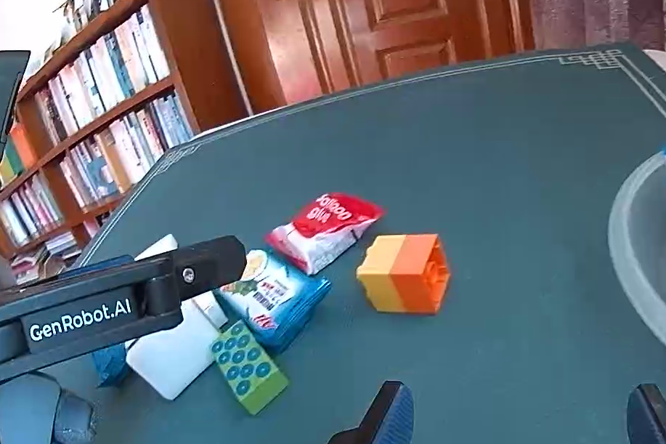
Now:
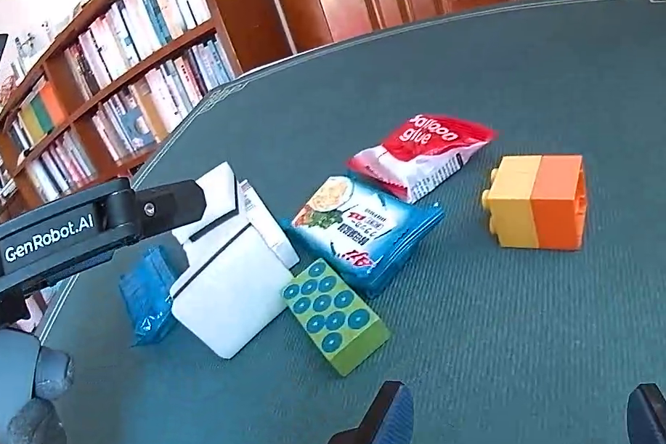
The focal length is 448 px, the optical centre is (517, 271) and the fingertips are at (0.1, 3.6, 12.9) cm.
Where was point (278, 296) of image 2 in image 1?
[208, 350]
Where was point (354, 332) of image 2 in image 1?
[259, 380]
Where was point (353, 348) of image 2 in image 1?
[258, 392]
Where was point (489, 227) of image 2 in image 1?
[366, 295]
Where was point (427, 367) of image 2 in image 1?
[319, 409]
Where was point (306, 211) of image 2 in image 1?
[231, 279]
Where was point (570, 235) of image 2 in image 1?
[427, 301]
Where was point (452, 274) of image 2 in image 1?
[337, 334]
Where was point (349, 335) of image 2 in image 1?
[256, 382]
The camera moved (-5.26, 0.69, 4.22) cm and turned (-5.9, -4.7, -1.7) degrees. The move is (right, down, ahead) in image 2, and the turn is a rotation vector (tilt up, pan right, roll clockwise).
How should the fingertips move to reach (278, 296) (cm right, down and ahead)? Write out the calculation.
In image 1: (208, 350)
Lens distortion: too large to triangulate
Depth by eye ~ 20.2 cm
Right of the camera ~ -12.0 cm
Down from the camera ~ 1.2 cm
Offset = (right, down, depth) - fingertips = (-12.0, 1.2, 20.2) - (0.1, 3.6, 12.9) = (-12.1, -2.4, 7.3) cm
Between the fingers? no
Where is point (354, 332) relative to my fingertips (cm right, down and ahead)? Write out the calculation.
In image 1: (259, 380)
Lens distortion: too large to triangulate
Depth by eye ~ 17.6 cm
Right of the camera ~ -6.8 cm
Down from the camera ~ 2.5 cm
Offset = (right, down, depth) - fingertips = (-6.8, 2.5, 17.6) - (0.1, 3.6, 12.9) = (-6.9, -1.1, 4.7) cm
Between the fingers? no
